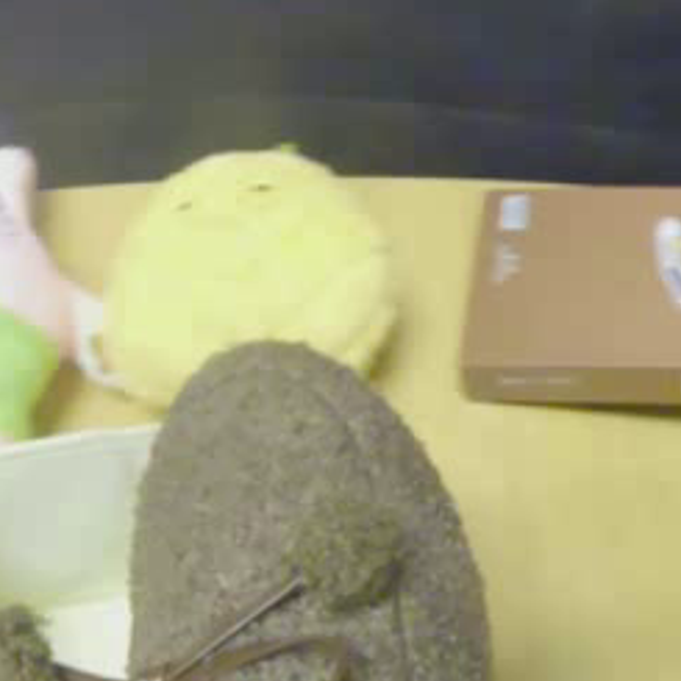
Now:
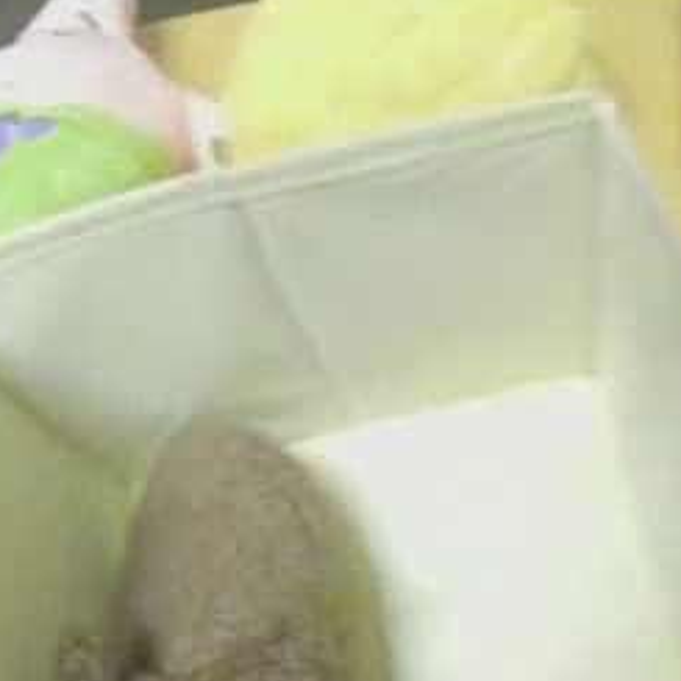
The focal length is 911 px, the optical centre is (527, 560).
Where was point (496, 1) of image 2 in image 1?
[319, 253]
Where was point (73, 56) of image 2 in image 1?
out of view
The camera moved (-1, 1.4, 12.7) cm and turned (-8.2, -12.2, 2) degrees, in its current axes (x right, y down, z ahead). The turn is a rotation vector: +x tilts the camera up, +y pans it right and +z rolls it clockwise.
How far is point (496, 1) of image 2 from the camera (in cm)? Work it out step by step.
In image 1: (319, 253)
Lens distortion: too large to triangulate
Estimated depth ≈ 30.8 cm
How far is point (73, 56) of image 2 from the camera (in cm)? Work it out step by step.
In image 1: out of view, so can't triangulate
Estimated depth ≈ 32.5 cm
